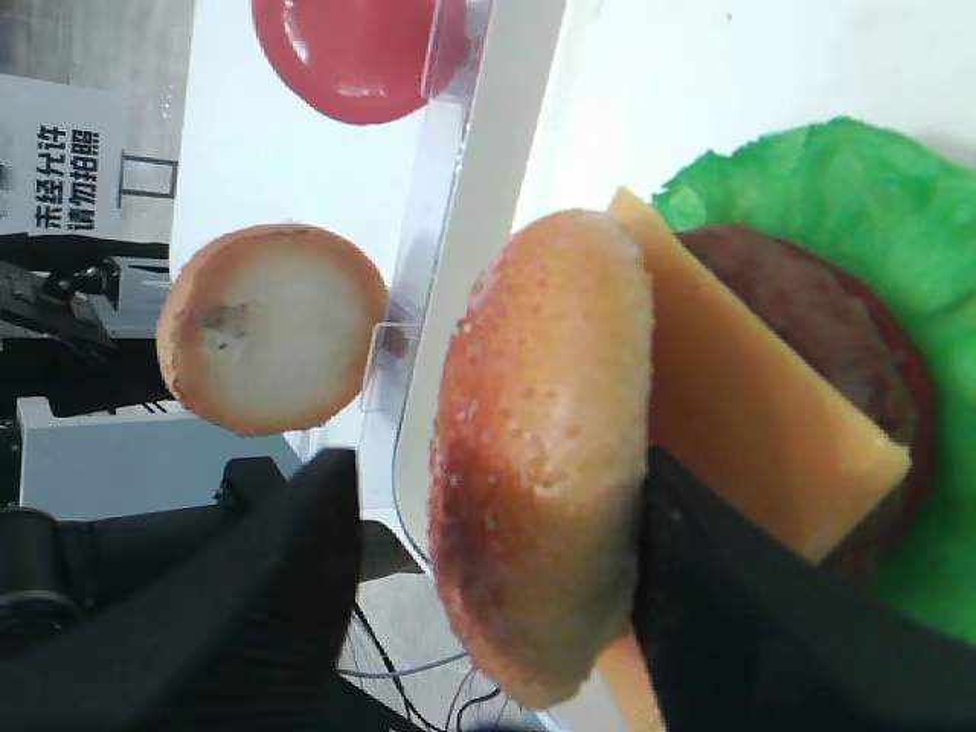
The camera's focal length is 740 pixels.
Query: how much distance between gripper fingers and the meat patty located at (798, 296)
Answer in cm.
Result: ~6.6 centimetres
